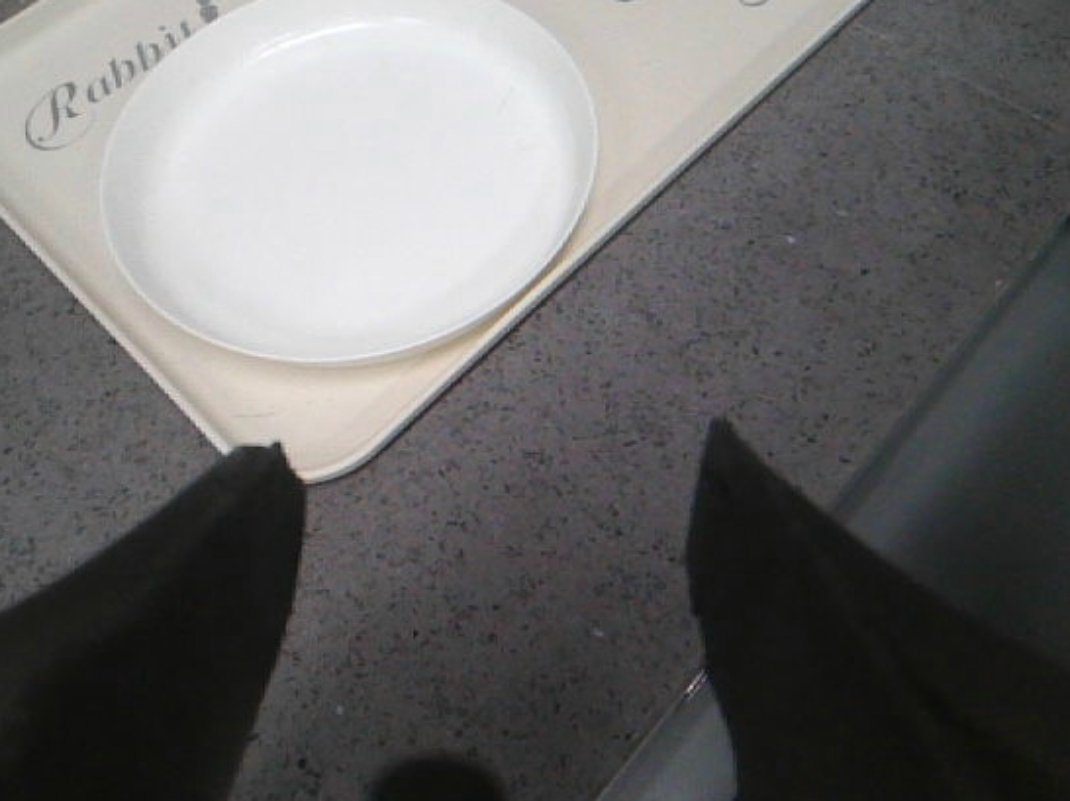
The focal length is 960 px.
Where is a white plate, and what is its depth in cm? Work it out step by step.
Position in the image: (351, 167)
Edge pixels: (102, 170), (594, 170)
Apparent size = 594 − 102 = 492 px
Actual size ≈ 18.3 cm
Depth = focal length × actual size ÷ apparent size = 960 × 18.3 ÷ 492 = 35.7 cm
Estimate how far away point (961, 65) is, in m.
0.38
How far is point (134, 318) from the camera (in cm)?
34.3
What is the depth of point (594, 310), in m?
0.34
